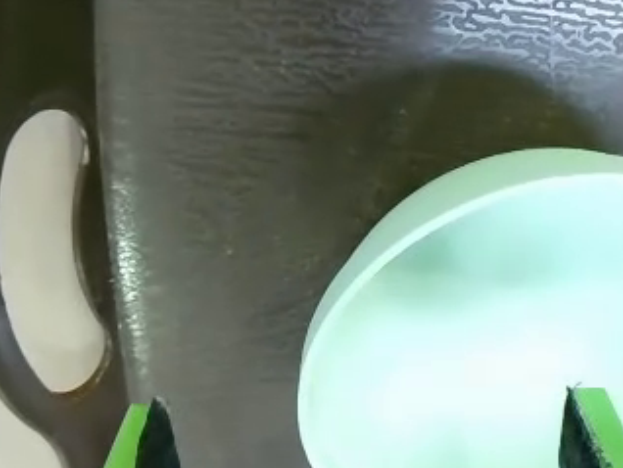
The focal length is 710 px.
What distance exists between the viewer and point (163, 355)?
21.2 cm

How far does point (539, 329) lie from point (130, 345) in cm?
11.9

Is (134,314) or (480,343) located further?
(134,314)

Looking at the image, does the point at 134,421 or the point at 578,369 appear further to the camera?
the point at 578,369

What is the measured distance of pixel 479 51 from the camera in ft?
0.542

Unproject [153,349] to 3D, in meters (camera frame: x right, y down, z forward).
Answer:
(-0.048, 0.035, 0.211)

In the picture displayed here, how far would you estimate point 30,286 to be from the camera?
0.652ft

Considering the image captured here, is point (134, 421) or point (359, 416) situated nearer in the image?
point (134, 421)

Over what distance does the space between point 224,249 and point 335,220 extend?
3.2 cm

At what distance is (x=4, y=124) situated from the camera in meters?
0.153

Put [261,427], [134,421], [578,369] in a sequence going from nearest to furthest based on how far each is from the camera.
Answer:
[134,421] → [578,369] → [261,427]

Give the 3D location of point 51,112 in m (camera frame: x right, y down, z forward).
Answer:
(-0.066, -0.030, 0.171)

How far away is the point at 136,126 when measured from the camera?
17.6 cm

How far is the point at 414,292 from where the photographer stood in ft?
0.589

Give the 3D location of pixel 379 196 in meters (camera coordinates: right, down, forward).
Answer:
(0.017, -0.010, 0.185)

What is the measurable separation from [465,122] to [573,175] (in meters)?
0.056

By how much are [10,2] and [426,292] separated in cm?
12.2

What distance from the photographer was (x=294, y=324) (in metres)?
0.206

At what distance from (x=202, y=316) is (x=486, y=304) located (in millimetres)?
81

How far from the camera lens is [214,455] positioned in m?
0.234

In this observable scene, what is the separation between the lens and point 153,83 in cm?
17.0

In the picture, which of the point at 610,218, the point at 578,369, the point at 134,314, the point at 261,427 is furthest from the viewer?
the point at 261,427

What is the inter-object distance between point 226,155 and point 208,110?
0.042 feet
